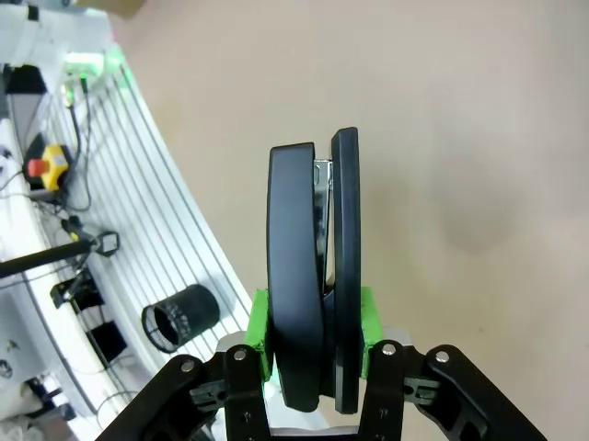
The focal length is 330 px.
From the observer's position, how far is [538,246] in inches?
7.85

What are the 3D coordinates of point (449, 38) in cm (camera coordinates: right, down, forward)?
(11.3, -13.7, 19.9)

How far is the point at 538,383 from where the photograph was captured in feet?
0.686

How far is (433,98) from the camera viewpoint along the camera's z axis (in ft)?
0.705

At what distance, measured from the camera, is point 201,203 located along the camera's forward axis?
0.318 meters

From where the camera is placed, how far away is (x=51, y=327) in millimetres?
647

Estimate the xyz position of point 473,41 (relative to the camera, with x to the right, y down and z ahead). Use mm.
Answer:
(129, -134, 192)

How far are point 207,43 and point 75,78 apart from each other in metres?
0.427

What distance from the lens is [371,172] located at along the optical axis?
0.805 feet

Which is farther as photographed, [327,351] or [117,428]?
[327,351]

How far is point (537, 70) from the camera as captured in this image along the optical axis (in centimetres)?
17.6

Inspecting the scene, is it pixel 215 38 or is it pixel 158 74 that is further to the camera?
pixel 158 74

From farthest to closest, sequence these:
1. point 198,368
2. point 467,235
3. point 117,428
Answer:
point 467,235 > point 198,368 > point 117,428

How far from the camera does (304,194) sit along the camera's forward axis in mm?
123

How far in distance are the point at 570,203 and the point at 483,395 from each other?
0.625 ft

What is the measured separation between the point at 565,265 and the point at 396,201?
0.144m

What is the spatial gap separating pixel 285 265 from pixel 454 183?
15.8cm

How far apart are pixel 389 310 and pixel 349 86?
7.03 inches

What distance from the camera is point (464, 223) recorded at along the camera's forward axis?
0.222 meters

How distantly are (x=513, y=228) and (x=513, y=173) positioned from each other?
0.130 ft

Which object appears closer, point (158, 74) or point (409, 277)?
point (409, 277)

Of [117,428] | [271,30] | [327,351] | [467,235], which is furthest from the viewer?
[271,30]

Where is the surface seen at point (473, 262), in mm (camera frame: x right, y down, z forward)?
(132, 26, 224)
